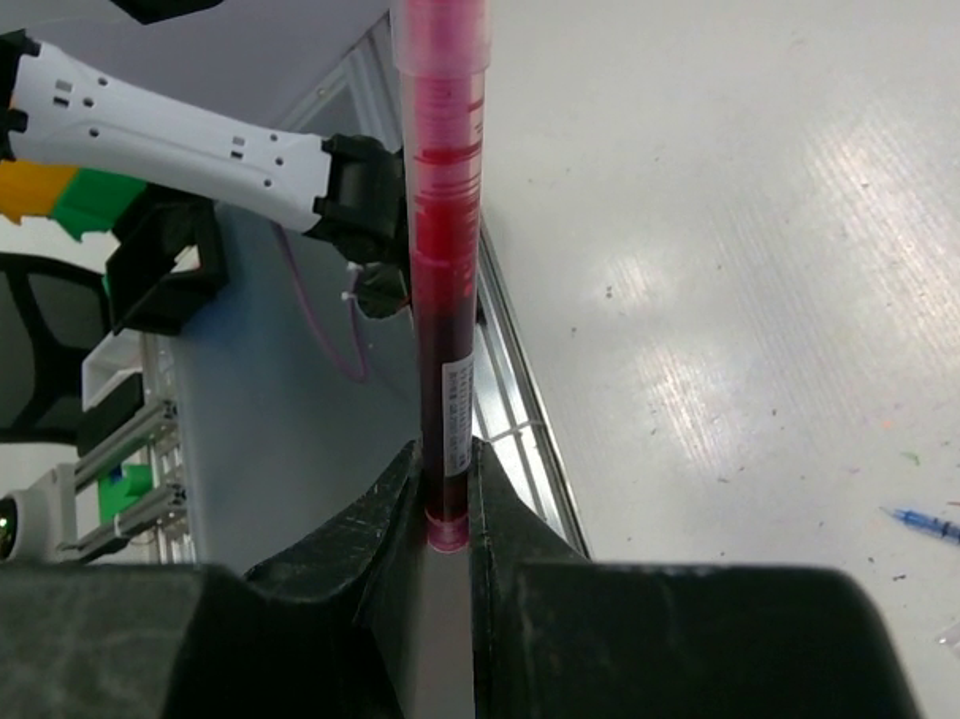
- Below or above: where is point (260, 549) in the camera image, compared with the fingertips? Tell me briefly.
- Point (260, 549) appears below the fingertips in the camera image.
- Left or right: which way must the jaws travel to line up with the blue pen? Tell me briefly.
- Should be right.
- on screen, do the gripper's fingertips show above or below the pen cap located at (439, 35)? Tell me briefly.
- The gripper's fingertips appear below the pen cap located at (439, 35) in the image.
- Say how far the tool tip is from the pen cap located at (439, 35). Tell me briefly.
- It's 9.9 centimeters.
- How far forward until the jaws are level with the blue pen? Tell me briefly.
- It's 7.7 centimeters.
